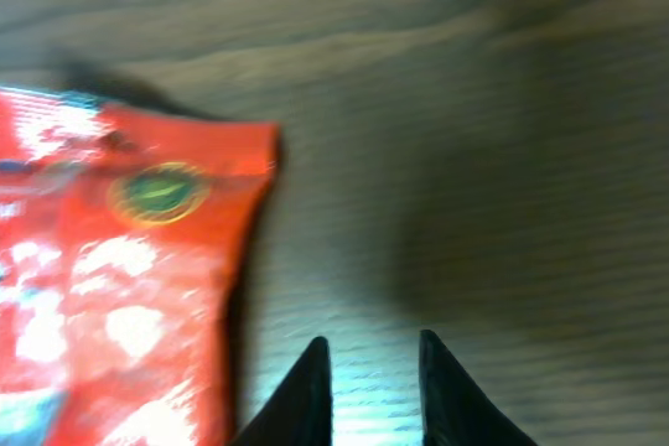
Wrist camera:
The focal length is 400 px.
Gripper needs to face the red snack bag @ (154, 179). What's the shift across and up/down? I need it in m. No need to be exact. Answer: left 0.08 m / up 0.02 m
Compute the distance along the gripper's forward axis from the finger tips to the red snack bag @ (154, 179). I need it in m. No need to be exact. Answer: roughly 0.07 m
